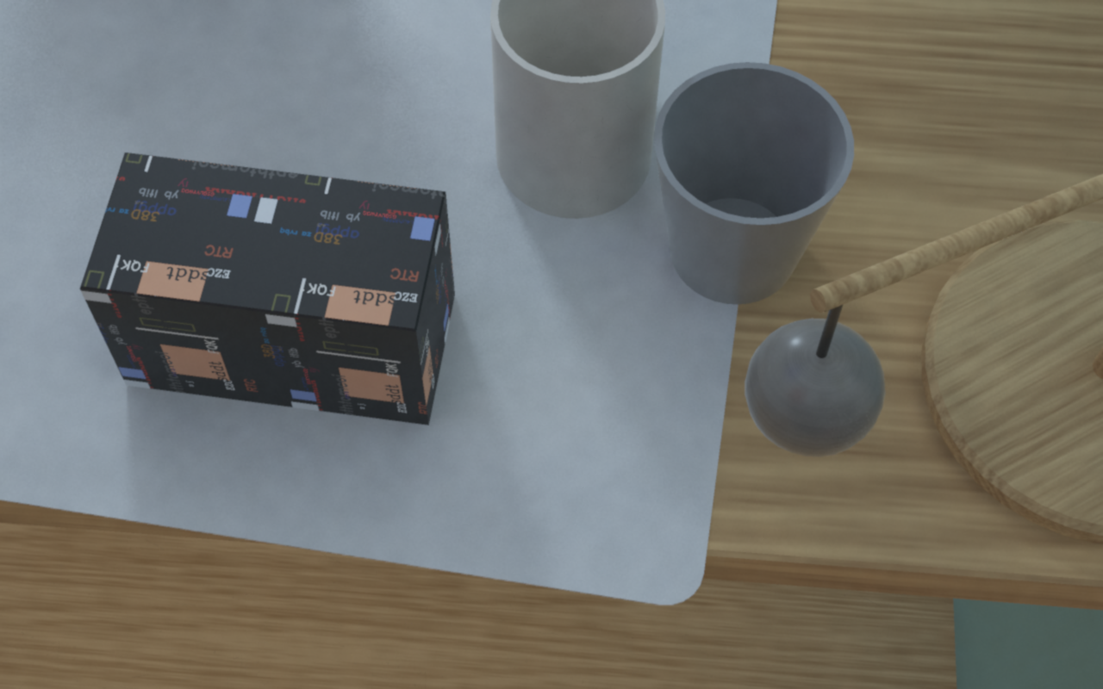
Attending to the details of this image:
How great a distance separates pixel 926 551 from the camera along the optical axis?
645 mm

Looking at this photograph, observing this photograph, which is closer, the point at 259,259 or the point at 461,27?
the point at 259,259

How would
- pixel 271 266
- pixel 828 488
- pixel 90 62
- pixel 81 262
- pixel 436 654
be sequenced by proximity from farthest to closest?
pixel 436 654, pixel 90 62, pixel 81 262, pixel 828 488, pixel 271 266

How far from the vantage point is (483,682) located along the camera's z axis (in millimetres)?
1462

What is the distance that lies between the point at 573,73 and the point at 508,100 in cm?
7.8

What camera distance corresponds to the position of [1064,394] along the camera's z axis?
664 millimetres

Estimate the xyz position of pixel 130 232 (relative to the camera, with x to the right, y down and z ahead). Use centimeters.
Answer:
(-16.1, -4.3, 62.0)

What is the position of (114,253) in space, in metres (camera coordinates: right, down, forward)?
(-0.166, -0.034, 0.615)

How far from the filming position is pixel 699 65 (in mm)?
762

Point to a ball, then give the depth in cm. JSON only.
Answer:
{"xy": [814, 388], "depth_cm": 48.1}

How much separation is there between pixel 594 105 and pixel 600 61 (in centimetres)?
8.3

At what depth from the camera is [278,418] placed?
2.202 ft

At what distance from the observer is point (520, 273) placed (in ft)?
2.316

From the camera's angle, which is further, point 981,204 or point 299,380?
point 981,204

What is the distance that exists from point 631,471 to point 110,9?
1.125 ft

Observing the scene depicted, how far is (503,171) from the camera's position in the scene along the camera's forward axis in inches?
28.43

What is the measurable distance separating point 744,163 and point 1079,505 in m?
0.199

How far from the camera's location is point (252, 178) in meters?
0.632
